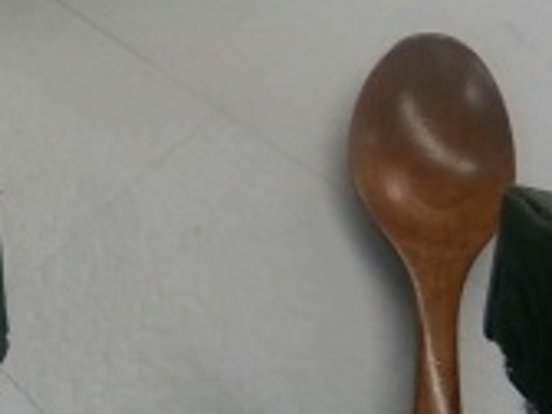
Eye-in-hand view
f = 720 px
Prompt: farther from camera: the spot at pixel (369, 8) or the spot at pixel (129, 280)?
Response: The spot at pixel (369, 8).

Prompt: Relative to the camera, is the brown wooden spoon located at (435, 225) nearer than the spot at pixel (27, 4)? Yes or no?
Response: Yes.

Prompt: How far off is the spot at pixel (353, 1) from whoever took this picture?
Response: 9.3 in.

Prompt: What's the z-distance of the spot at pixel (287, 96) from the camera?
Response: 8.3 in.

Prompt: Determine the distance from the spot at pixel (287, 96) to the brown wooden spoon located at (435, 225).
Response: 2.4 in.

